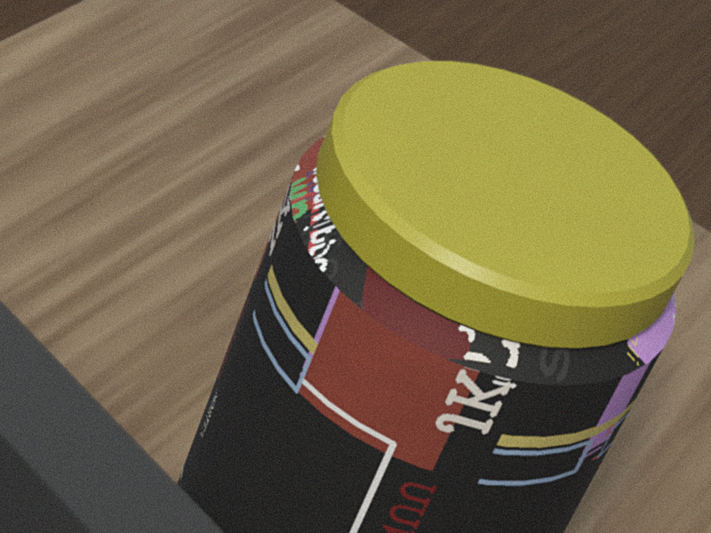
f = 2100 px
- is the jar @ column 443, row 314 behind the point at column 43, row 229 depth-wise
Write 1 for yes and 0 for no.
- 0
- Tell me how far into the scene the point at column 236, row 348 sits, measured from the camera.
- It's roughly 46.3 centimetres from the lens.
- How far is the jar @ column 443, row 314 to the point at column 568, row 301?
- Approximately 2.5 centimetres.
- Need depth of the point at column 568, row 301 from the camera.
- It's 41.1 centimetres away.
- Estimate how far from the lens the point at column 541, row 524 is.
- 45.5 centimetres from the camera.
